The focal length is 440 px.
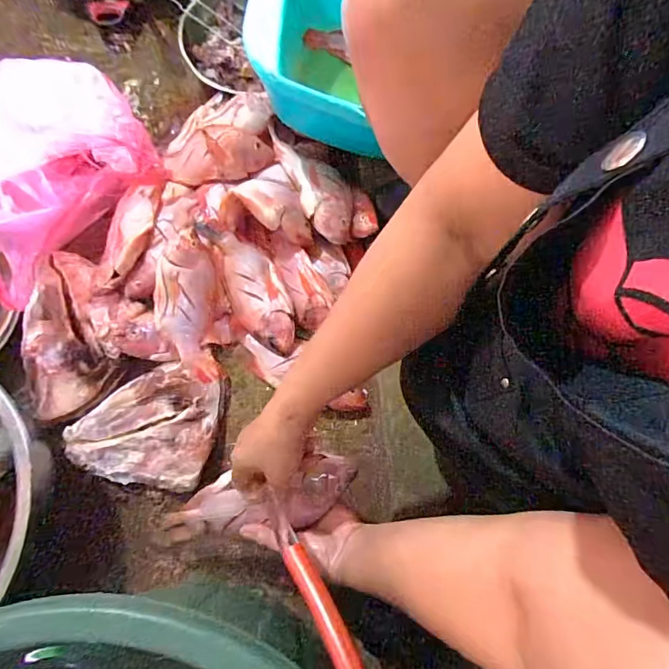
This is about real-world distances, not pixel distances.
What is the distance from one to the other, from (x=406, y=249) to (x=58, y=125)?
61.4 centimetres

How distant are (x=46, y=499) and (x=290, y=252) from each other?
448 mm

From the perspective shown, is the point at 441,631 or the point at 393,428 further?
the point at 393,428

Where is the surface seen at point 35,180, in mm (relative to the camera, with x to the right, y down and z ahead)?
(-403, -208, 587)

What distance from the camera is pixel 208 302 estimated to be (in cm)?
60.1

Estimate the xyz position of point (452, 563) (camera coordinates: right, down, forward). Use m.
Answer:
(0.082, 0.160, 0.304)

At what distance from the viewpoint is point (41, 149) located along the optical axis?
0.64 m

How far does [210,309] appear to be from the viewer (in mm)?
606

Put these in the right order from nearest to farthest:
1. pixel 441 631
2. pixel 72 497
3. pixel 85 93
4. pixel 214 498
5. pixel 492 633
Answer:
pixel 492 633 < pixel 441 631 < pixel 214 498 < pixel 72 497 < pixel 85 93

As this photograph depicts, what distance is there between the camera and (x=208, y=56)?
29.20 inches

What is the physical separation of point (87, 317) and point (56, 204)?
16.4cm

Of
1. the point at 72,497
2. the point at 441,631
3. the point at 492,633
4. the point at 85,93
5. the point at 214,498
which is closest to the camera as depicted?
the point at 492,633

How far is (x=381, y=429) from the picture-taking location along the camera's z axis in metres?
0.59

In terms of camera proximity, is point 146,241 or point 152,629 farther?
point 146,241

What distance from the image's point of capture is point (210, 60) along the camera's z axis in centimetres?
74.1

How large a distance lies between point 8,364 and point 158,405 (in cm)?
23.6

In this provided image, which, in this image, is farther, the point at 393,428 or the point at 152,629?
the point at 393,428

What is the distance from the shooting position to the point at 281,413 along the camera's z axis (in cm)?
36.0

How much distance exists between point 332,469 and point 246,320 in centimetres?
25.4

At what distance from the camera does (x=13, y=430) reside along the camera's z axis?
1.746 feet

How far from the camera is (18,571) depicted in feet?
1.62

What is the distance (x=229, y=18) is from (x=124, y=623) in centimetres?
91.0

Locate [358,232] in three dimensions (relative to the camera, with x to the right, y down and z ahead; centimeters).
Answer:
(3.4, -14.6, 62.5)
